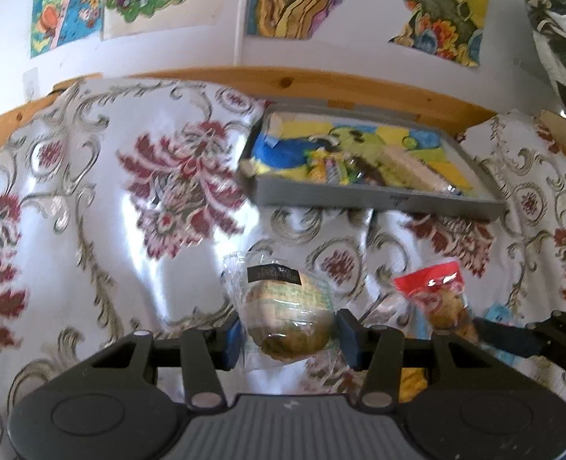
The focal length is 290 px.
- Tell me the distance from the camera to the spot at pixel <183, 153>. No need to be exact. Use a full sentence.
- The spot at pixel <183, 153> lies at roughly 13 inches from the camera.
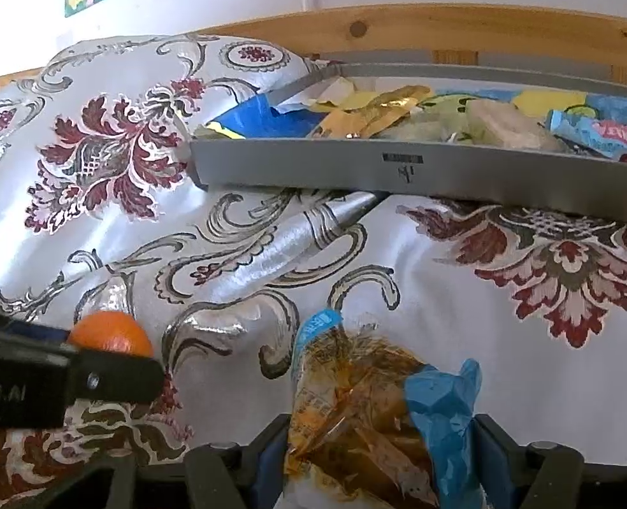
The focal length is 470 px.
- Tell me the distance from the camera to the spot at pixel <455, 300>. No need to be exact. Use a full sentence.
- The spot at pixel <455, 300> lies at roughly 8 inches from the camera.
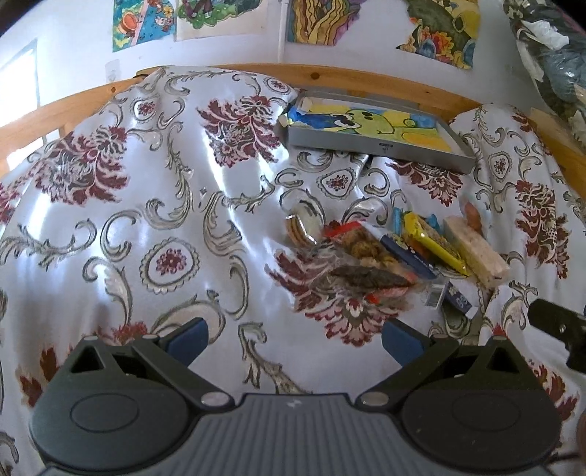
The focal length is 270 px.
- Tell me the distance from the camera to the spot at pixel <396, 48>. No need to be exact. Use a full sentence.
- The spot at pixel <396, 48> lies at roughly 21 inches from the camera.
